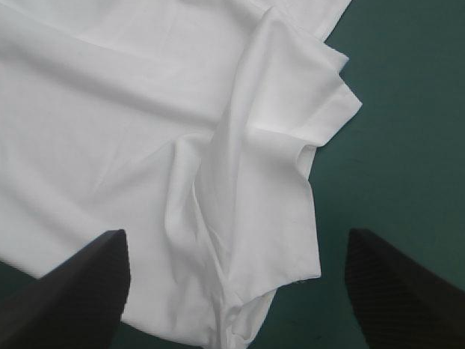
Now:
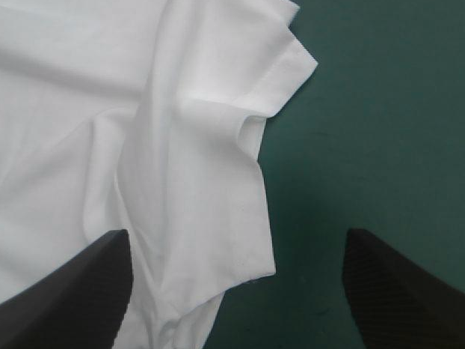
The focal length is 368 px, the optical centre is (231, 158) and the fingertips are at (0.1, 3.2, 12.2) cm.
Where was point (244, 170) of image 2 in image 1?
[297, 189]
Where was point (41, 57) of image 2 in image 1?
[133, 89]
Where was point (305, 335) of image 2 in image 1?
[343, 331]
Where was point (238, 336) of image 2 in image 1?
[287, 327]
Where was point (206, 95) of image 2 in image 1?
[269, 126]
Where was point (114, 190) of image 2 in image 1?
[192, 198]
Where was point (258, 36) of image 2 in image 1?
[313, 80]
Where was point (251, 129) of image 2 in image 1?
[305, 155]
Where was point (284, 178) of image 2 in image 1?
[330, 197]
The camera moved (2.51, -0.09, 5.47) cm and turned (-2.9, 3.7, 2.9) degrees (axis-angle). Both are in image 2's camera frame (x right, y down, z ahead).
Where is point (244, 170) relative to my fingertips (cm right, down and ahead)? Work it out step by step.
In image 1: (297, 189)
Lens distortion: small
With the camera's turn undone = (297, 189) rotated by (2.9, -3.7, -2.9) degrees = (274, 167)
Parallax in x = 274 − 244 = 30 px
Pixels from centre = 274 − 231 = 43 px
Depth = (focal length × move right − pixels from centre × move ahead) ÷ parallax = (368 × 2.51 − 43 × 5.47) ÷ 30 = (923.68 − 235.21) ÷ 30 = 688.47 ÷ 30 = 22.9 cm
Right of the camera = (x − centre x) × depth ÷ focal length = (244 − 231) × 22.9 ÷ 368 = 0.8 cm
Down from the camera = (y − centre y) × depth ÷ focal length = (170 − 158) × 22.9 ÷ 368 = 0.7 cm
From the fingertips = (right, down, depth) − fingertips = (0.8, 0.7, 22.9) − (0.1, 3.2, 12.2) = (0.7, -2.5, 10.7) cm
Would the fingertips close on that exact spot? no
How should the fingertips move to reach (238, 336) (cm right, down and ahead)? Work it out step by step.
In image 1: (287, 327)
Lens distortion: small
With the camera's turn undone = (287, 327) rotated by (2.9, -3.7, -2.9) degrees = (270, 301)
Parallax in y = 301 − 336 = -35 px
Pixels from centre = 301 − 158 = 143 px
Depth = (focal length × move down − pixels from centre × move ahead) ÷ parallax = (368 × (-0.09) − 143 × 5.47) ÷ (-35) = (-33.12 − 782.21) ÷ (-35) = -815.33 ÷ (-35) = 23.3 cm
Right of the camera ≈ 0.5 cm
Down from the camera ≈ 11.1 cm
From the fingertips = (right, down, depth) − fingertips = (0.5, 11.1, 23.3) − (0.1, 3.2, 12.2) = (0.4, 7.9, 11.1) cm
Would the fingertips close on that exact spot? no
